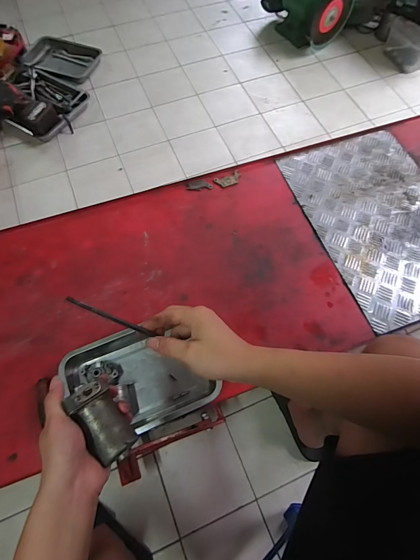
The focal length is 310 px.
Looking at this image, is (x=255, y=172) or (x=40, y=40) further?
(x=40, y=40)

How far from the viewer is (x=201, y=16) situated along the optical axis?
1532 mm

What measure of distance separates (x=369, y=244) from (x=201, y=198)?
18.54 inches

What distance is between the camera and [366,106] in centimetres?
130.6

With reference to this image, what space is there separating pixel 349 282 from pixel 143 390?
0.57 meters

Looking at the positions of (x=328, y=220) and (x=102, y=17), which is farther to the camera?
(x=102, y=17)

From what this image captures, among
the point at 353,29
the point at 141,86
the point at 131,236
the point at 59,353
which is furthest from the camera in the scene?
the point at 353,29

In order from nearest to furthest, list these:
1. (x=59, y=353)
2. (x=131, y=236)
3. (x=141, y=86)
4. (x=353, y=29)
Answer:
(x=59, y=353), (x=131, y=236), (x=141, y=86), (x=353, y=29)

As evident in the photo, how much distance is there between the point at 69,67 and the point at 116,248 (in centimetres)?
102.5

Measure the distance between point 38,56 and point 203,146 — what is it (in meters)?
0.84

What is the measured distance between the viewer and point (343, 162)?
95.7 cm

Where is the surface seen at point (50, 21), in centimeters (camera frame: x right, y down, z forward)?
(-74.9, -121.5, 149.6)

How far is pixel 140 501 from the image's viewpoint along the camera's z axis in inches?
30.24

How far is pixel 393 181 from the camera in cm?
92.8

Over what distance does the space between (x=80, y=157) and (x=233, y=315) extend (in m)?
0.88

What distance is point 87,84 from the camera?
4.314 feet

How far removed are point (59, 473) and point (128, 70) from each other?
1539mm

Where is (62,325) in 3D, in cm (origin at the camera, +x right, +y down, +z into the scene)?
(-35.5, 11.0, 75.4)

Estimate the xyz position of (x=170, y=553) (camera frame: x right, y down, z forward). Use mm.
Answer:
(-93, 647, 730)

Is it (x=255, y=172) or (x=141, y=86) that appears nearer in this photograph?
(x=255, y=172)

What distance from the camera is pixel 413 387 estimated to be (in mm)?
318

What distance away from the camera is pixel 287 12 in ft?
4.74

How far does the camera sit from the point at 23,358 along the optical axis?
73.6cm
